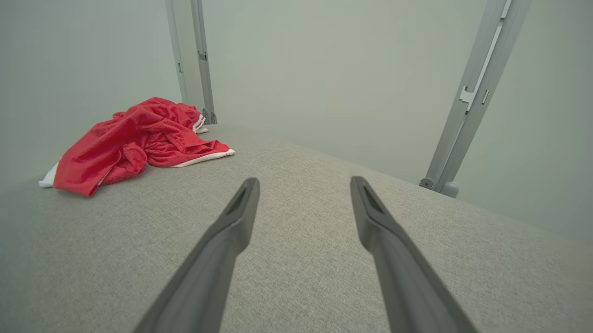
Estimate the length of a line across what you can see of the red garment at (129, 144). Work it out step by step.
Physical size ≈ 26.5 cm
Edges: (58, 166), (202, 122)
Size in the image = √((202 - 58)² + (166 - 122)²) = 151 px
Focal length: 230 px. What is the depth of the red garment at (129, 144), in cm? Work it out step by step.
Distance = focal length · physical size / size in the image = 230 · 26.5 / 151 = 40.4 cm
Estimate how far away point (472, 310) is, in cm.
19.7
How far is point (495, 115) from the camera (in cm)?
53.4
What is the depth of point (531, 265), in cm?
24.5
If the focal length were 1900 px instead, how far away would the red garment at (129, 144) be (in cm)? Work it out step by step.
Distance = focal length · physical size / size in the image = 1900 · 26.5 / 151 = 333.4 cm
